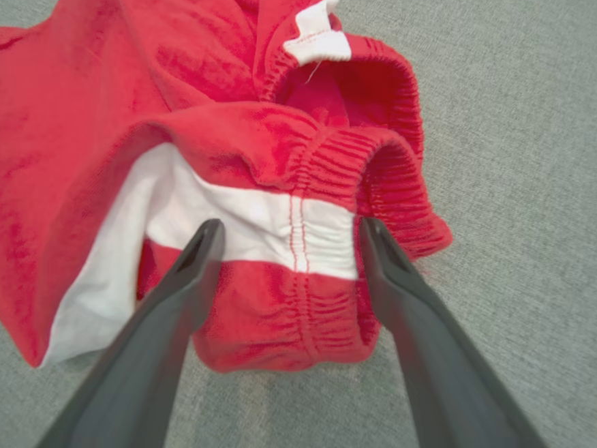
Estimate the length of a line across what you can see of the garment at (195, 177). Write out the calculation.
True span ≈ 17.7 cm
Edge pixels: (3, 323), (378, 41)
Apparent span = √((378 − 3)² + (323 − 41)²) = 469 px
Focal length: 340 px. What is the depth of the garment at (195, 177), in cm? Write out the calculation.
Depth = focal length × true span ÷ apparent span = 340 × 17.7 ÷ 469 = 12.8 cm
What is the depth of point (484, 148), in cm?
15.8
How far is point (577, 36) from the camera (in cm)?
19.0
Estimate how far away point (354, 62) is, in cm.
13.3
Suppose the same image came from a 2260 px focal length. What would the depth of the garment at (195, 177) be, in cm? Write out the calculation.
Depth = focal length × true span ÷ apparent span = 2260 × 17.7 ÷ 469 = 85.3 cm
